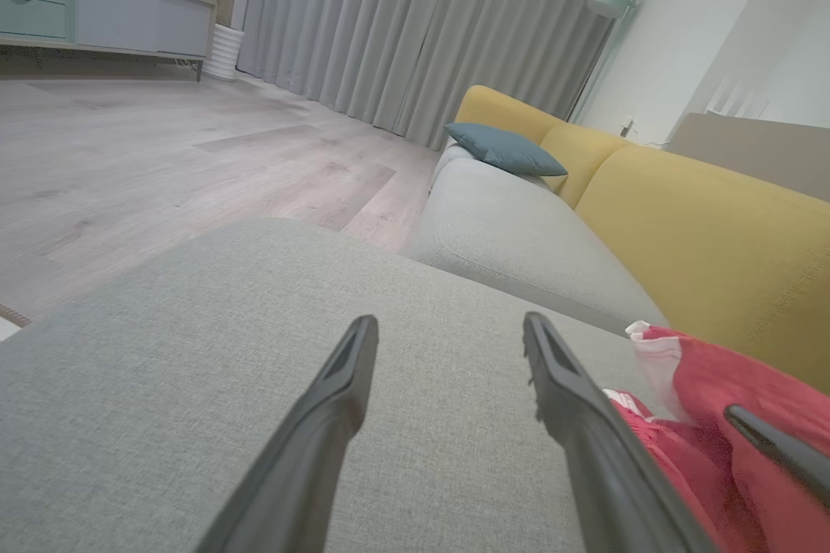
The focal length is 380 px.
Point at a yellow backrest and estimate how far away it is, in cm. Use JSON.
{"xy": [725, 246], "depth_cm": 78.0}
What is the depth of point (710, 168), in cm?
100.3
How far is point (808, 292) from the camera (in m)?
0.617
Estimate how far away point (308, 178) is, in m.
1.694
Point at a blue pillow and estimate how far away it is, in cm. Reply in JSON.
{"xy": [506, 150], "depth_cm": 168.7}
